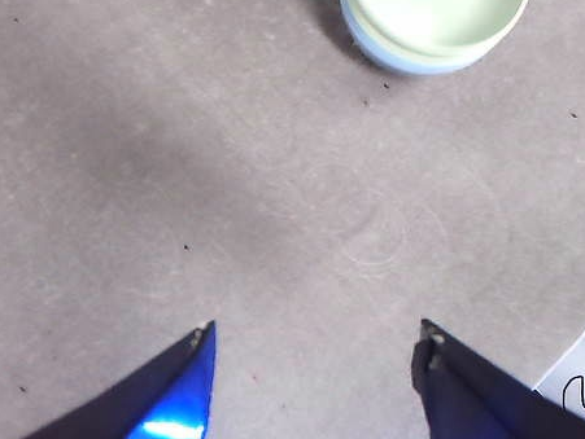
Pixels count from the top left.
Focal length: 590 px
From the camera, how far is the spot at (405,159)?
48.6 cm
Estimate depth: the spot at (135,118).
48.3 cm
camera to the spot at (273,232) distance pls
46.2 cm
